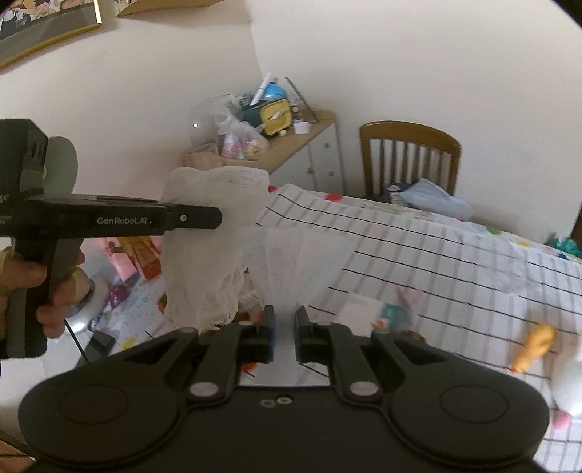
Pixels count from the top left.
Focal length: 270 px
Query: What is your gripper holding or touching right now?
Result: Your gripper seems to be holding a crumpled, whitish, translucent sheet or bag.
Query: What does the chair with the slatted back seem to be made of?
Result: Wood
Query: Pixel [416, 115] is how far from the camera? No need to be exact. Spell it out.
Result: ninety-four centimetres
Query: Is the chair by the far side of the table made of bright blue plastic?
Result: No, it's brown and looks wooden.
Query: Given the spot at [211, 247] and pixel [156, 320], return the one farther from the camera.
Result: pixel [156, 320]
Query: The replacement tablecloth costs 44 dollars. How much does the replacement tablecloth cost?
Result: 44 dollars
